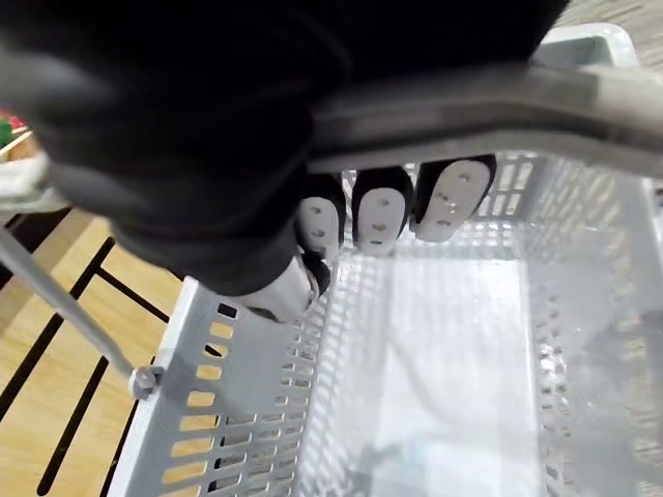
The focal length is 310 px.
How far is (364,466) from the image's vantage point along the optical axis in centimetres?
28.7

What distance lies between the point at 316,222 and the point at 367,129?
0.039m

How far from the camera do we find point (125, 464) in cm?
15.9

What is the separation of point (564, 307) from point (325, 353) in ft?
0.703

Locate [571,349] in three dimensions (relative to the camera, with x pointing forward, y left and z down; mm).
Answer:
(194, -154, 55)

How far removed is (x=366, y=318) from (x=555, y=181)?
205mm

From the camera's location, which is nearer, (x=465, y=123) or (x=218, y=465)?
(x=465, y=123)

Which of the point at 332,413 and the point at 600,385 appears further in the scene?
the point at 332,413

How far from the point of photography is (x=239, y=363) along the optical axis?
0.753 ft

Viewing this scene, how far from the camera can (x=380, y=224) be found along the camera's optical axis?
100mm

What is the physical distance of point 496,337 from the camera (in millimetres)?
295

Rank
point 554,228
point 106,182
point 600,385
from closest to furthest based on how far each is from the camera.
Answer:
point 106,182 < point 600,385 < point 554,228

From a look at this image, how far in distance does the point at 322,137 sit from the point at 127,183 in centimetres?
3.6

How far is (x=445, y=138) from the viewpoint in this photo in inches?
2.41

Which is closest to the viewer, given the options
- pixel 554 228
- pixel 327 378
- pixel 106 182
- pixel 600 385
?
pixel 106 182

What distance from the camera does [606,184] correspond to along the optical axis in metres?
0.156

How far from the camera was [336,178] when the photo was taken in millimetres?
88

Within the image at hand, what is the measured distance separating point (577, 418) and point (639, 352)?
78mm

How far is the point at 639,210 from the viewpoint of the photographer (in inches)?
5.22

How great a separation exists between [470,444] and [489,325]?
0.347 ft

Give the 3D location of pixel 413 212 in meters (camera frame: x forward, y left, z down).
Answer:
(0.107, -0.031, -0.016)

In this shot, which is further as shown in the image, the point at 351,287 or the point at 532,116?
the point at 351,287

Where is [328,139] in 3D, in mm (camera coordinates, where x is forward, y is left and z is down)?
(64, -1, -25)
